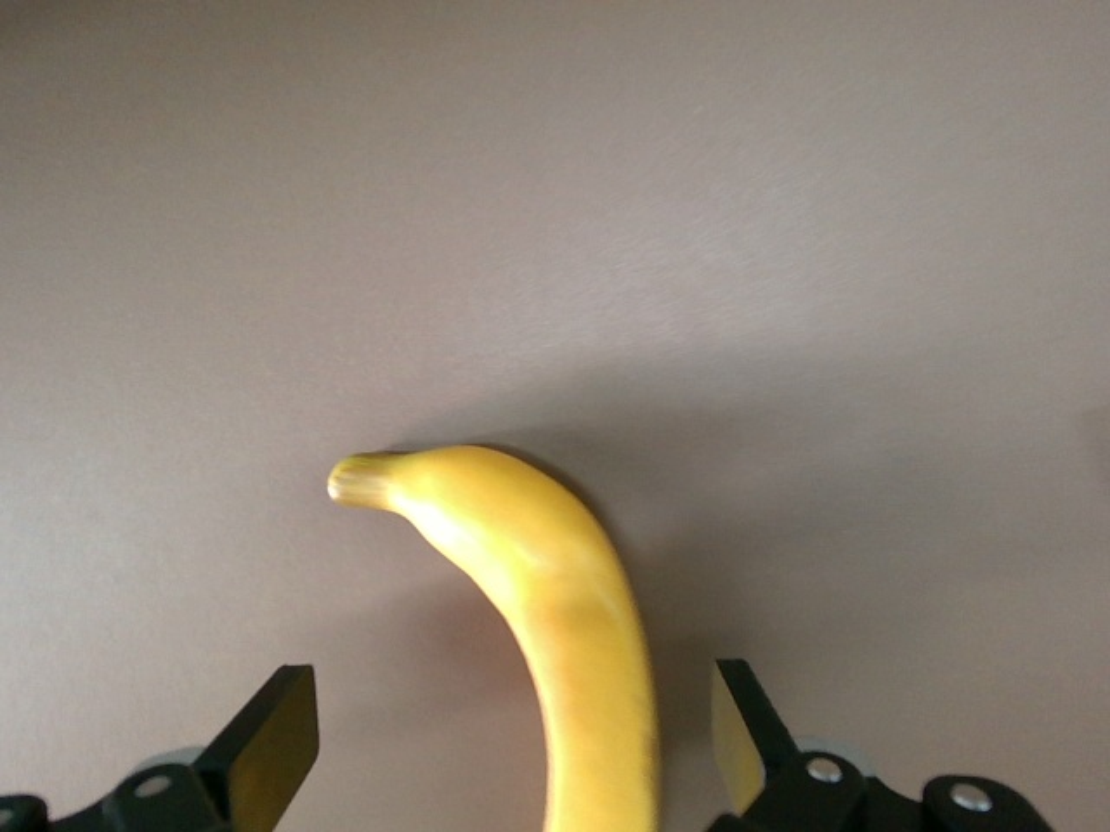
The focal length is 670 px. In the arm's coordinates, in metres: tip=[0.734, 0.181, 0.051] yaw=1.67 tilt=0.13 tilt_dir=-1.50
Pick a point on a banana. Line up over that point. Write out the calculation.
Banana: at (557, 590)
Spot straight below the gripper: (538, 631)
Error right in the image ≈ 0.005 m
Error up in the image ≈ 0.012 m
Image right, in the arm's axes = (cos(yaw), sin(yaw)) = (cos(1.67), sin(1.67)) = (-0.099, 0.995)
Image up, in the arm's axes = (-sin(yaw), cos(yaw)) = (-0.995, -0.099)
Move = error right × image right + error up × image up = 0.005 × (-0.099, 0.995) + 0.012 × (-0.995, -0.099) = (-0.012, 0.004) m
New position = tip + move = (0.734, 0.181) + (-0.012, 0.004) = (0.722, 0.185) m
Distance to move = √((-0.012)² + 0.004²) = 0.013 m
Lined up before the move (within 0.02 m)? 0.013 < 0.02, so yes
